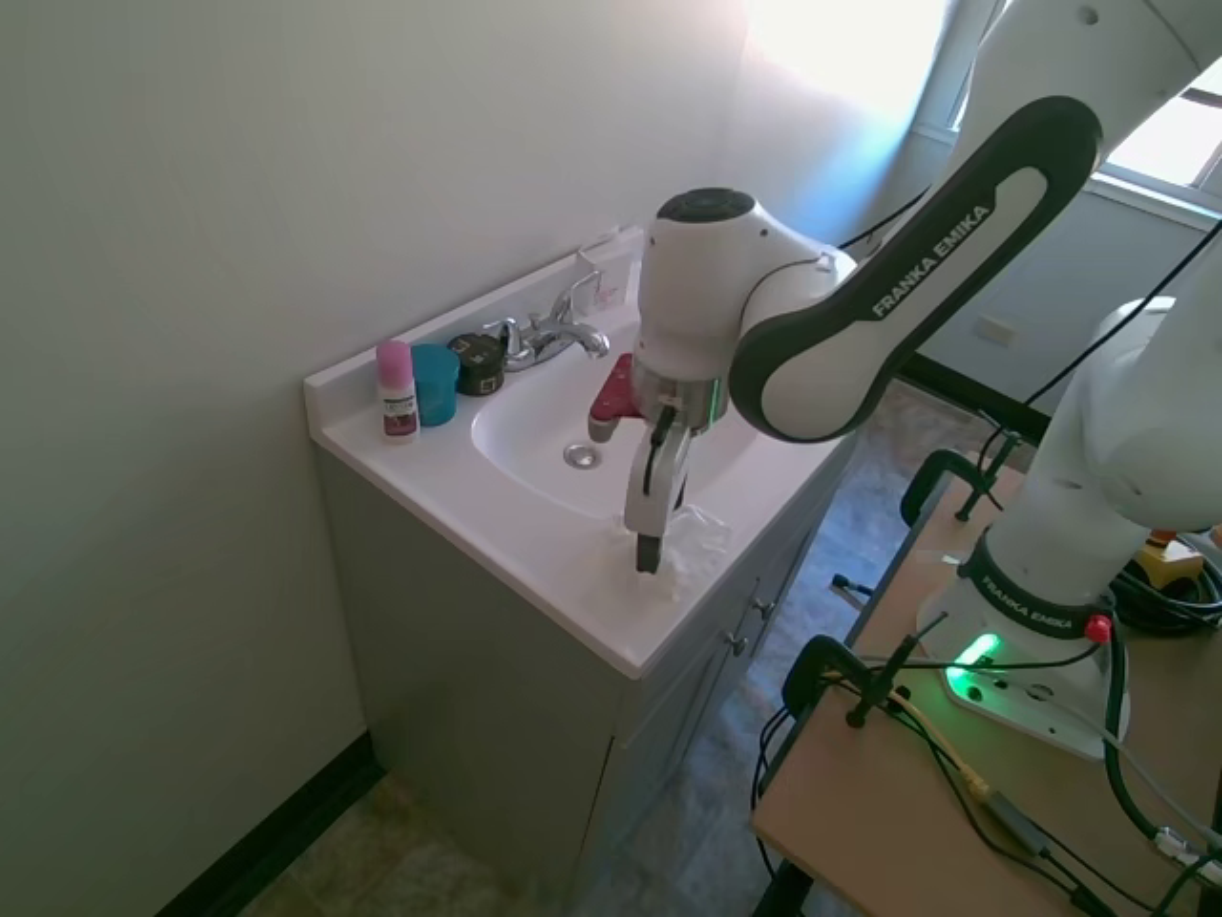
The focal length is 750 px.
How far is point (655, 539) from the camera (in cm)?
69.5
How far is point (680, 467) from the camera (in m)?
0.645
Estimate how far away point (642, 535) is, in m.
0.698
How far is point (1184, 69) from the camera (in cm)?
41.3
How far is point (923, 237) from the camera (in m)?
0.438
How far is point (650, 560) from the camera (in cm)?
72.5
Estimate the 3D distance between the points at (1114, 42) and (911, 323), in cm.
17.4
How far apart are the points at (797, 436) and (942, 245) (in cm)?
14.8
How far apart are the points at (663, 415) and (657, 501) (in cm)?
7.1
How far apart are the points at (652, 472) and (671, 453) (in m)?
0.026
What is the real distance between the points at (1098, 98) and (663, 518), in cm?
39.4
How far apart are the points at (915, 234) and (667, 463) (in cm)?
24.8
